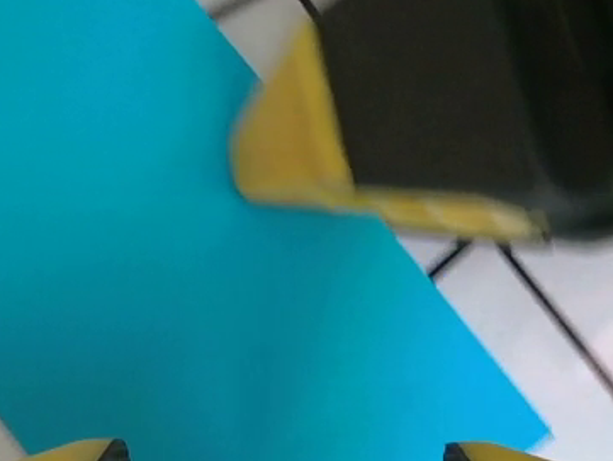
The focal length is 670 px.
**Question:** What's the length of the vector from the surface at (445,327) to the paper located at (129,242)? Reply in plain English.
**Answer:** The distance from the surface at (445,327) to the paper located at (129,242) is 3 inches.

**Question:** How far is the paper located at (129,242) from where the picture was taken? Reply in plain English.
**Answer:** From the viewpoint of this photo, the paper located at (129,242) is 6 inches away.

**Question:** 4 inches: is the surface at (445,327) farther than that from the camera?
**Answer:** Yes.

